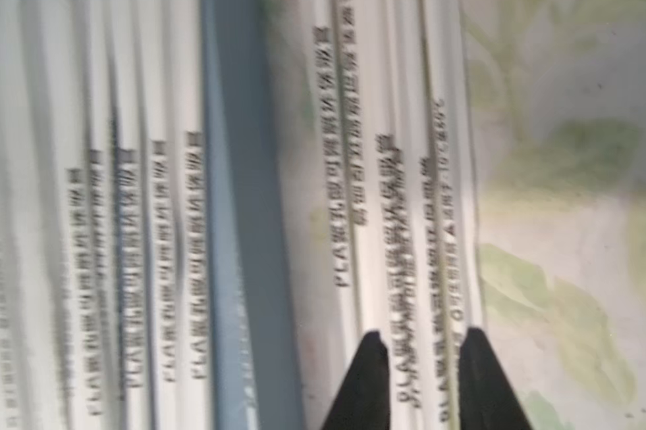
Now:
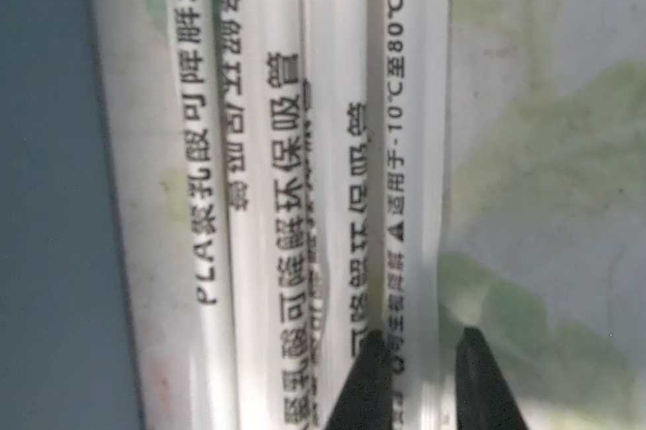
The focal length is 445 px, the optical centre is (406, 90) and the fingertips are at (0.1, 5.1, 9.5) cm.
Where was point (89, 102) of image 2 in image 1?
[273, 173]
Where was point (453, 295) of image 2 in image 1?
[486, 269]
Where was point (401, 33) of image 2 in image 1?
[443, 118]
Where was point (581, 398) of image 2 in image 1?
[575, 333]
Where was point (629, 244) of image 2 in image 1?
[588, 227]
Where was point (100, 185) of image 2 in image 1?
[278, 221]
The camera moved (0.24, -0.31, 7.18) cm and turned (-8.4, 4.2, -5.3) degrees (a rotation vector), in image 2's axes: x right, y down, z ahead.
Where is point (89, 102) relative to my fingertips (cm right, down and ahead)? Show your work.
In image 1: (273, 173)
Lens distortion: small
Corrected for the turn = (273, 173) rotated by (8.4, -4.2, 5.3) degrees = (235, 94)
Parallax in x = 235 − 89 = 146 px
Pixels from centre = 235 − 406 = -171 px
Depth = (focal length × move right − pixels from centre × move ahead) ÷ parallax = (445 × 0.24 − (-171) × 7.18) ÷ 146 = (106.8 − (-1227.78)) ÷ 146 = 1334.58 ÷ 146 = 9.1 cm
Right of the camera = (x − centre x) × depth ÷ focal length = (89 − 406) × 9.1 ÷ 445 = -6.5 cm
Down from the camera = (y − centre y) × depth ÷ focal length = (102 − 90) × 9.1 ÷ 445 = 0.2 cm
Offset = (right, down, depth) − fingertips = (-6.5, 0.2, 9.1) − (0.1, 5.1, 9.5) = (-6.6, -4.9, -0.4) cm
If I closed now, would that point be between the fingertips? no
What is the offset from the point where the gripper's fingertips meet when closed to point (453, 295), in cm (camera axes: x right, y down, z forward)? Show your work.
In image 1: (486, 269)
Lens distortion: small
Corrected for the turn = (486, 269) rotated by (8.4, -4.2, 5.3) degrees = (437, 200)
Parallax in y = 200 − 295 = -95 px
Pixels from centre = 200 − 90 = 110 px
Depth = (focal length × move down − pixels from centre × move ahead) ÷ parallax = (445 × (-0.31) − 110 × 7.18) ÷ (-95) = (-137.95 − 789.8) ÷ (-95) = -927.75 ÷ (-95) = 9.8 cm
Right of the camera ≈ 1.0 cm
Down from the camera ≈ 4.2 cm
Offset = (right, down, depth) − fingertips = (1.0, 4.2, 9.8) − (0.1, 5.1, 9.5) = (0.9, -0.9, 0.3) cm
If I closed now, would that point be between the fingertips? maybe
